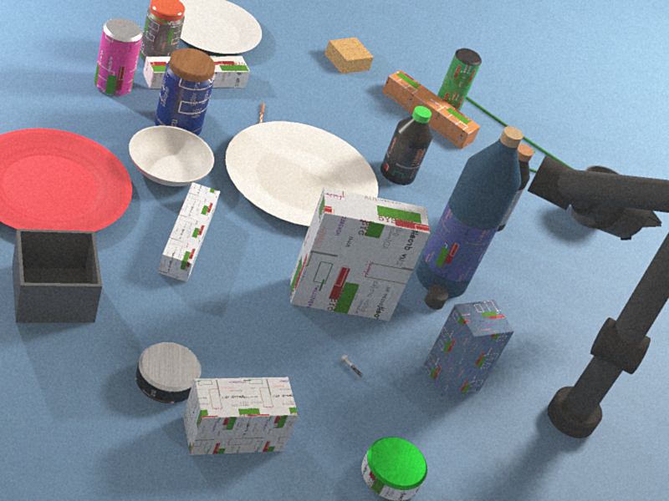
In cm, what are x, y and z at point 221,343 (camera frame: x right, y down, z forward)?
(-16.3, 13.4, 161.9)

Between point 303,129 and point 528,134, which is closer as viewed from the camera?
point 303,129

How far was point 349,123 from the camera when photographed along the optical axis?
208.8cm

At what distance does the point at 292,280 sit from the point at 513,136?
1.313 feet

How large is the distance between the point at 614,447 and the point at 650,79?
111.5 centimetres

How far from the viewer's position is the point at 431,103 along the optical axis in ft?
7.02

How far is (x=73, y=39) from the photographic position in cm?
203.6

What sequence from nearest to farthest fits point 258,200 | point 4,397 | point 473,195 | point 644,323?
point 4,397 → point 644,323 → point 473,195 → point 258,200

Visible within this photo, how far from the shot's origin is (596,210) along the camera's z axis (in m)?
1.68

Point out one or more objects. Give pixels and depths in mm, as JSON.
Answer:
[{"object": "jar", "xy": [186, 90], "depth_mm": 1841}, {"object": "bowl", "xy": [171, 155], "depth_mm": 1876}]

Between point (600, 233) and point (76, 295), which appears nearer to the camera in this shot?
point (76, 295)

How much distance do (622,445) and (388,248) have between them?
1.530ft

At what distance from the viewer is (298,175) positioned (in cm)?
193.2

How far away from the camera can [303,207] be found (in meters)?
1.88

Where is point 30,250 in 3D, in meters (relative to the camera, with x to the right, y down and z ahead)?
(-0.429, -0.001, 1.592)

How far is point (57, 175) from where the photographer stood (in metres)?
1.77

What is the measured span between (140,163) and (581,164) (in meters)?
0.88

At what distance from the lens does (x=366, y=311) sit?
173.0 centimetres
